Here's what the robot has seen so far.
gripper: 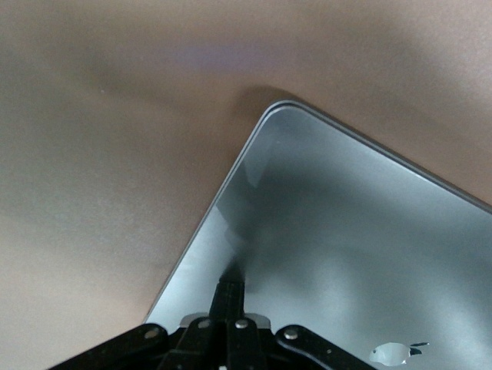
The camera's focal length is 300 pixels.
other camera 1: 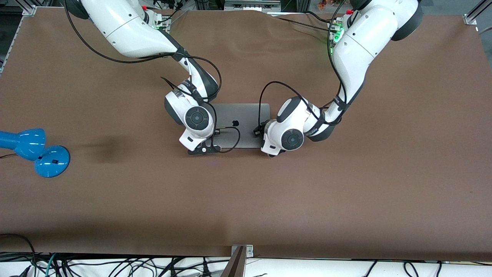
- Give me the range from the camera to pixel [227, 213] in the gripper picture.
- 141 millimetres
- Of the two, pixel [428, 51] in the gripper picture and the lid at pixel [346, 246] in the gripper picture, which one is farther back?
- the lid at pixel [346, 246] in the gripper picture
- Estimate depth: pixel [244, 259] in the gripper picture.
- 159 millimetres
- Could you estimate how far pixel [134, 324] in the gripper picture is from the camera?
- 213 millimetres
